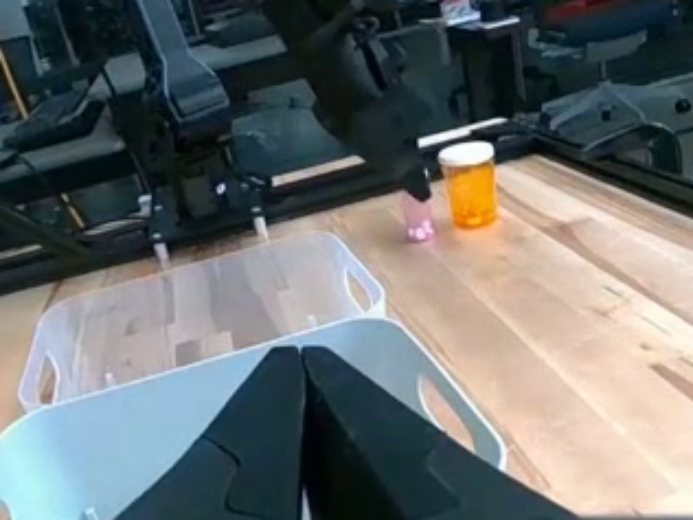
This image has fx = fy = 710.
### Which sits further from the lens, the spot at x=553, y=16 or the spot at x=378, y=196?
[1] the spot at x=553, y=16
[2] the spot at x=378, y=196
[1] the spot at x=553, y=16

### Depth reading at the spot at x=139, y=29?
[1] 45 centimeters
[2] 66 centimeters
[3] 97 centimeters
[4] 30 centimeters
[2] 66 centimeters

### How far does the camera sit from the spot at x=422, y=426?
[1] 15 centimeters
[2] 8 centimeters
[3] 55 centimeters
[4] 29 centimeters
[2] 8 centimeters

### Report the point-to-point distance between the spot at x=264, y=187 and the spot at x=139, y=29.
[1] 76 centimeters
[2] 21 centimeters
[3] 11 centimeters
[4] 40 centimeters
[2] 21 centimeters

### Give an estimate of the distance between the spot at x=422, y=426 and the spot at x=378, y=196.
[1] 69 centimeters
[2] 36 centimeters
[1] 69 centimeters

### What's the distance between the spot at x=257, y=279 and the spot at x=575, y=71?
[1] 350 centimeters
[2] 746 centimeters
[1] 350 centimeters

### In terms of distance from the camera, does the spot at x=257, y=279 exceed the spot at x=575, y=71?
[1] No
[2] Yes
[1] No

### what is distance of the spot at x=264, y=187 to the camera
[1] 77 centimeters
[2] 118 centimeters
[1] 77 centimeters

